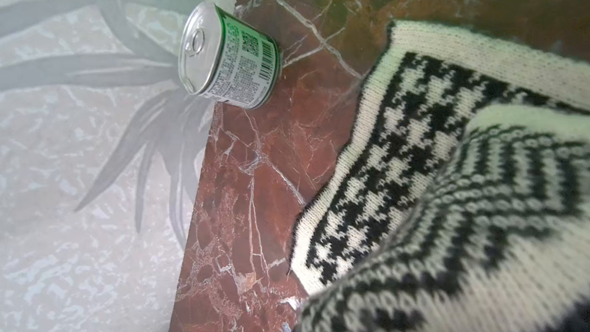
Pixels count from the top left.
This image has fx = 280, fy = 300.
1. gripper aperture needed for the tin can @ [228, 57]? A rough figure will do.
Around 7 cm.
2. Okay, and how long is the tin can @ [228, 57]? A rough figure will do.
Around 10 cm.
